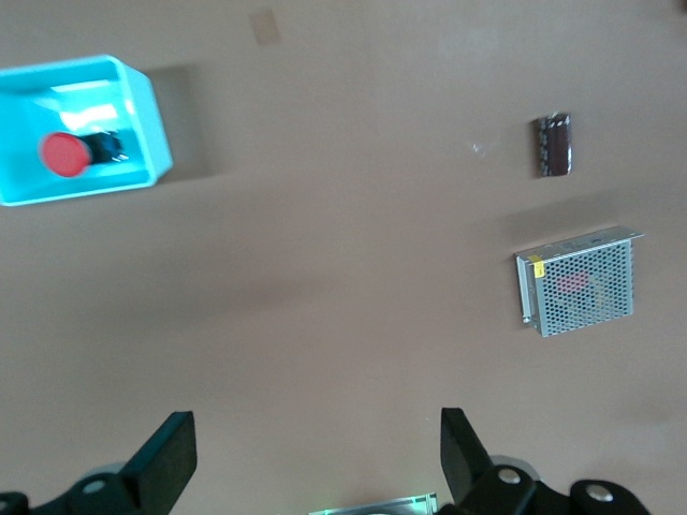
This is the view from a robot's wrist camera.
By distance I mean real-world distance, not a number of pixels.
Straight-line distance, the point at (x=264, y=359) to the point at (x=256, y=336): 35 millimeters.
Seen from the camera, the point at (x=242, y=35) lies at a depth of 399 millimeters.
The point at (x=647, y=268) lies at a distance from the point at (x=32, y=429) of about 814 millimeters.
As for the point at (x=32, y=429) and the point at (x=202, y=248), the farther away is the point at (x=32, y=429).
